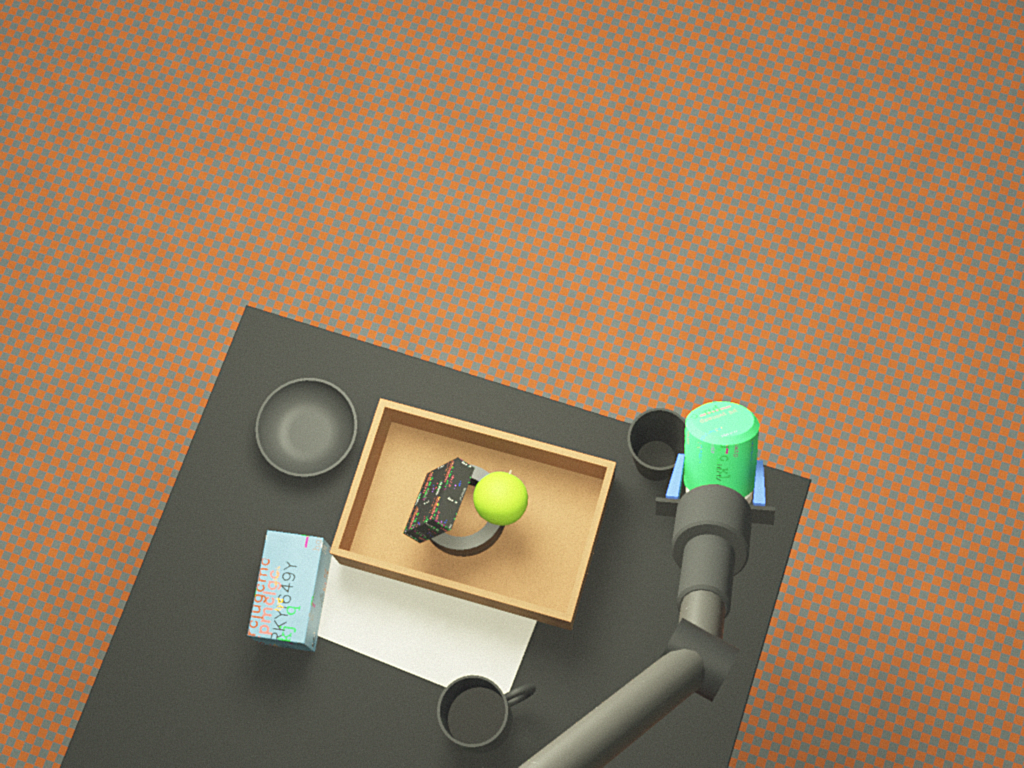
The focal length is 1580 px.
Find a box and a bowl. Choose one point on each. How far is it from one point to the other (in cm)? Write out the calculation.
Box: at (290, 591), depth ~ 188.3 cm
Bowl: at (306, 427), depth ~ 201.8 cm
Offset in the image plane ~ 19.2 cm
Depth offset = 201.8 - 188.3 = 13.5 cm
Distance = sqrt(offset in the image plane**2 + depth offset**2) = sqrt(19.2**2 + 13.5**2) = 23.5 cm
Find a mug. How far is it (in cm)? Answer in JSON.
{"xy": [478, 712], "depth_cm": 190.3}
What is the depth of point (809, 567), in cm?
254.8
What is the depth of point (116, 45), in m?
2.886
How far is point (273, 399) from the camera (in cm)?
200.8
